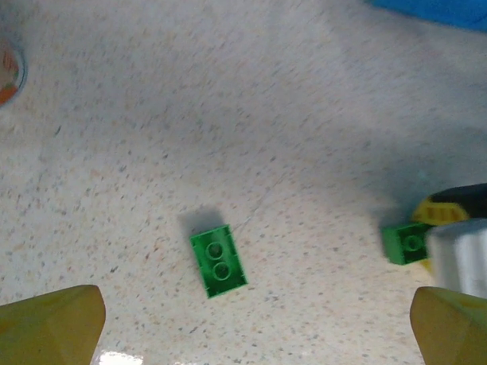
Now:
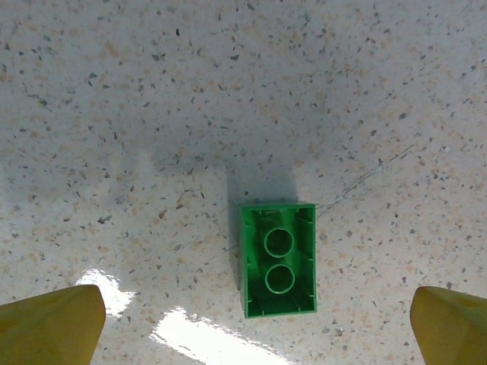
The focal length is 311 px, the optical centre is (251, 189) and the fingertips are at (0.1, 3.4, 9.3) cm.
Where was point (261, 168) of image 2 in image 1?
[198, 213]
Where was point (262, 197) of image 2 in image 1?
[203, 229]
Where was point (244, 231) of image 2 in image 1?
[193, 250]
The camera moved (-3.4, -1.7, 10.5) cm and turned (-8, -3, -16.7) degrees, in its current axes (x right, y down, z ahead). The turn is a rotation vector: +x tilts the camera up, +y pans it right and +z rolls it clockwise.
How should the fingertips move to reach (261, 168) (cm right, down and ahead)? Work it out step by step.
Match in image 1: (198, 213)
Lens distortion: small
Without the rotation = (198, 213) rotated by (8, 3, 16.7) degrees = (216, 156)
Shift in x = 216 - 261 = -45 px
Pixels from centre = 216 - 251 = -35 px
Depth = (focal length · move right - pixels from centre · move ahead) / shift = (311 · (-3.4) - (-35) · 10.5) / (-45) = (-1057.4 - (-367.5)) / (-45) = -689.9 / (-45) = 15.3 cm
Right of the camera = (x - centre x) · depth / focal length = (261 - 251) · 15.3 / 311 = 0.5 cm
Down from the camera = (y - centre y) · depth / focal length = (168 - 189) · 15.3 / 311 = -1.0 cm
Offset = (right, down, depth) - fingertips = (0.5, -1.0, 15.3) - (0.1, 3.4, 9.3) = (0.4, -4.4, 6.0) cm
Would the fingertips close on that exact spot? no
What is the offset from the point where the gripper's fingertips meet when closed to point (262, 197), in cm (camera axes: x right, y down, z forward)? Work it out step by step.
Match in image 1: (203, 229)
Lens distortion: small
Without the rotation = (203, 229) rotated by (8, 3, 16.7) degrees = (216, 173)
Shift in x = 216 - 262 = -46 px
Pixels from centre = 216 - 251 = -35 px
Depth = (focal length · move right - pixels from centre · move ahead) / shift = (311 · (-3.4) - (-35) · 10.5) / (-46) = (-1057.4 - (-367.5)) / (-46) = -689.9 / (-46) = 15.0 cm
Right of the camera = (x - centre x) · depth / focal length = (262 - 251) · 15.0 / 311 = 0.5 cm
Down from the camera = (y - centre y) · depth / focal length = (197 - 189) · 15.0 / 311 = 0.4 cm
Offset = (right, down, depth) - fingertips = (0.5, 0.4, 15.0) - (0.1, 3.4, 9.3) = (0.4, -3.0, 5.7) cm
Would the fingertips close on that exact spot? no
